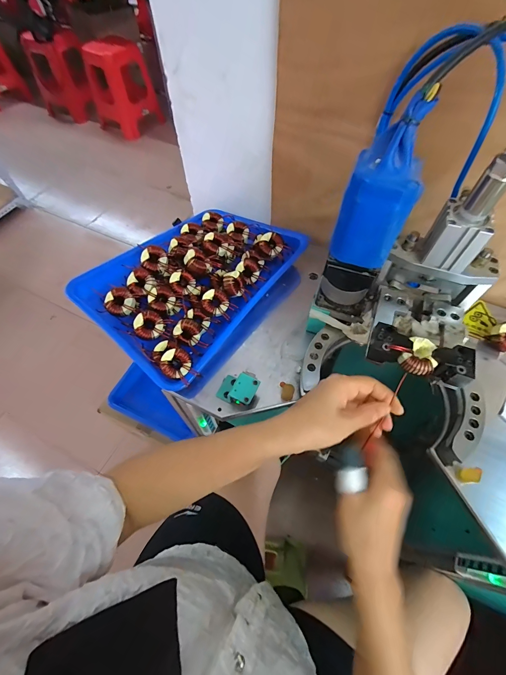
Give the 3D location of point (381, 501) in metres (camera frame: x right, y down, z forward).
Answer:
(0.130, 0.166, 0.308)

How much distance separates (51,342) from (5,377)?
244mm

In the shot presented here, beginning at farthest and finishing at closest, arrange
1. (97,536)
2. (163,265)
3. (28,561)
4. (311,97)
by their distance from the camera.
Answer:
(163,265), (311,97), (97,536), (28,561)

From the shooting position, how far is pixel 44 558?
0.639 feet

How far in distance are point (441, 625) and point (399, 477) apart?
1.357ft

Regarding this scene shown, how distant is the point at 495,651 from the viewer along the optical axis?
2.537ft

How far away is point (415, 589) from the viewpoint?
1.850ft

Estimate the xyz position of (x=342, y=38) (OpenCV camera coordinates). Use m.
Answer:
(0.096, -0.321, 0.327)

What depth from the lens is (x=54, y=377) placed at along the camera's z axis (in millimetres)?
1548

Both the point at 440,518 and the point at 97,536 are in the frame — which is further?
the point at 440,518

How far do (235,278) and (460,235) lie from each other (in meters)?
0.285

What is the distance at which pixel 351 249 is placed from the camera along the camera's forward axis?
316 mm

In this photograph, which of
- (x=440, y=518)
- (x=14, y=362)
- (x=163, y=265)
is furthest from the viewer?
(x=14, y=362)

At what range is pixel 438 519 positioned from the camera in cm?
69.7

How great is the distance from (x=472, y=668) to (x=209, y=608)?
1.050 m

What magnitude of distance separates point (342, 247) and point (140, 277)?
296 millimetres

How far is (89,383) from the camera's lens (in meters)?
1.666

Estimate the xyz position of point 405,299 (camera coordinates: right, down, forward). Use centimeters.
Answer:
(18.5, -4.7, 36.9)

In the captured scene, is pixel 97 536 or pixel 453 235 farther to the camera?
pixel 453 235

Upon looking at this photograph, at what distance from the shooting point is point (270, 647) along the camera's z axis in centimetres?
31.0

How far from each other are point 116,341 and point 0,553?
270 millimetres

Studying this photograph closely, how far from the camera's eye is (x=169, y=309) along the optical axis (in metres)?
0.452
